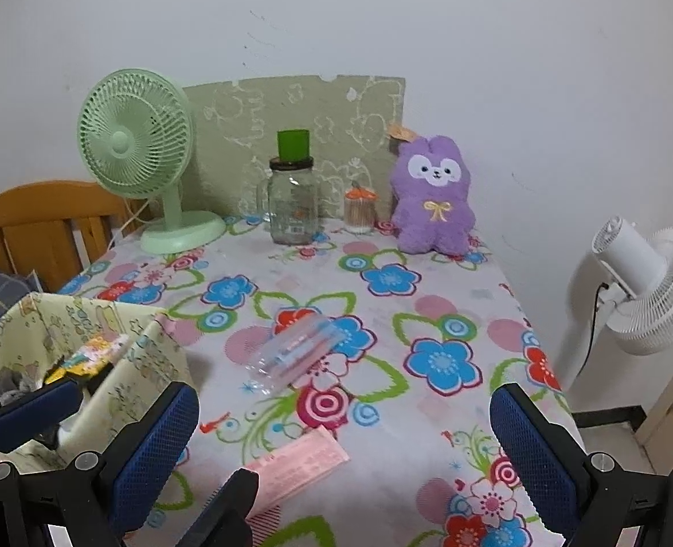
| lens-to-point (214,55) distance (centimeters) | 56.6 |
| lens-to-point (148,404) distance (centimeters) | 21.4 |
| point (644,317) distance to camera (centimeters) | 46.4 |
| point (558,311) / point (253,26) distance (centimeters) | 92.3 |
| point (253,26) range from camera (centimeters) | 53.5 |
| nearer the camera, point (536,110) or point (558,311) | point (536,110) |
